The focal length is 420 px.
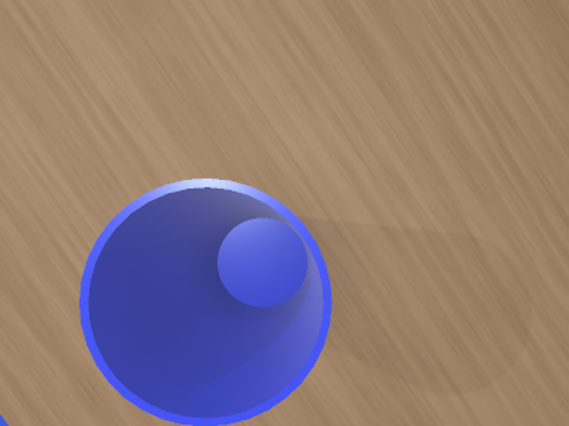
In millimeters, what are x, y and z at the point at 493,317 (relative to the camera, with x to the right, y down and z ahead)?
(130, 66, 243)

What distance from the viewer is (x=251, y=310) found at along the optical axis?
25.1cm

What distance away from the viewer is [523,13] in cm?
23.8

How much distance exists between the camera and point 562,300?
9.32 inches

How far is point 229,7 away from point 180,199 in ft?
0.51

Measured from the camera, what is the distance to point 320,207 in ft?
0.84

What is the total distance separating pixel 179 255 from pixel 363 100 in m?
0.14

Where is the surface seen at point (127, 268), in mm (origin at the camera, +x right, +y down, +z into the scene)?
(-59, 22, 173)

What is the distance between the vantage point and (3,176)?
28.0 centimetres

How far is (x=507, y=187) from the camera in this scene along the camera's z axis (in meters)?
0.24

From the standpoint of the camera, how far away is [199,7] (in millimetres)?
264

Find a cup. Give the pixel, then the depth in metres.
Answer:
(205,302), 0.230 metres

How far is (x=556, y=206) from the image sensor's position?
0.24 m
